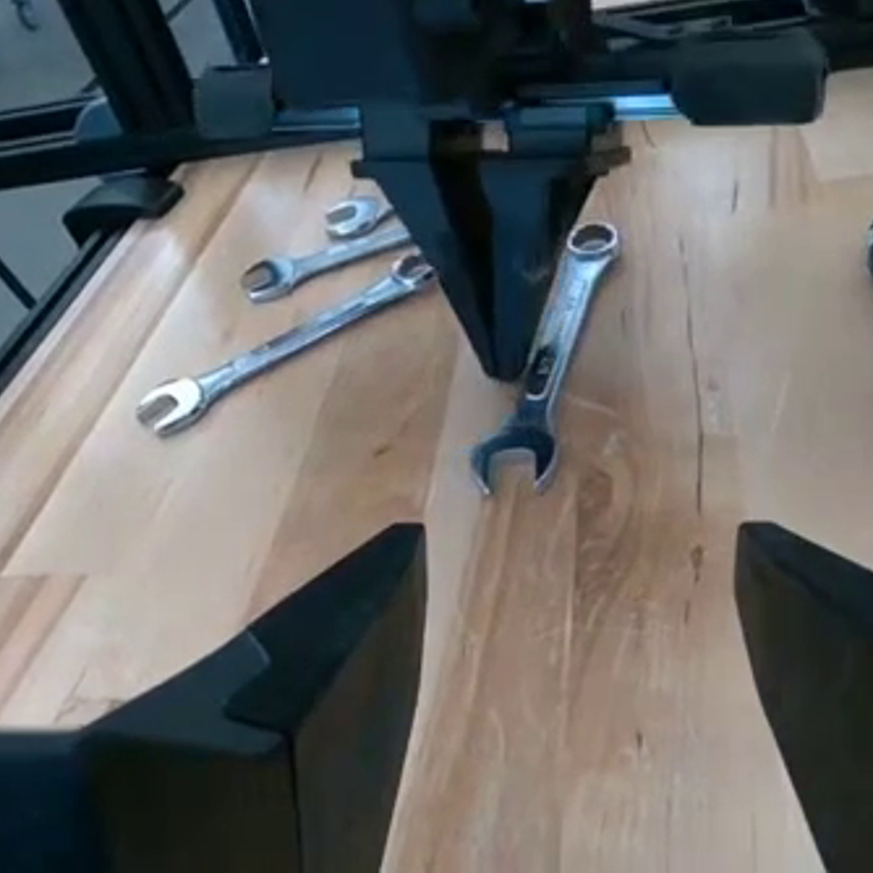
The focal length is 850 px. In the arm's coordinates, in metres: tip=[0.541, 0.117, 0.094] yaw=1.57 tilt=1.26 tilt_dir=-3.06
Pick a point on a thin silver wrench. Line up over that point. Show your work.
Thin silver wrench: pixel (278, 273)
Spot straight below the gripper: (661, 850)
Offset right in the picture ≈ -0.122 m
Offset up in the picture ≈ 0.227 m
Picture right, in the arm's axes = (cos(yaw), sin(yaw)) = (cos(1.57), sin(1.57)) = (0.001, 1.000)
Picture up, in the arm's axes = (-sin(yaw), cos(yaw)) = (-1.000, 0.001)
Move = offset right × picture right + offset up × picture up = -0.122 × (0.001, 1.000) + 0.227 × (-1.000, 0.001) = (-0.227, -0.122) m
Target = tip + move = (0.541, 0.117) + (-0.227, -0.122) = (0.314, -0.005) m
Distance to move = √((-0.227)² + (-0.122)²) = 0.258 m
Lined up to begin with (within 0.02 m)? 0.258 ≥ 0.02, so no
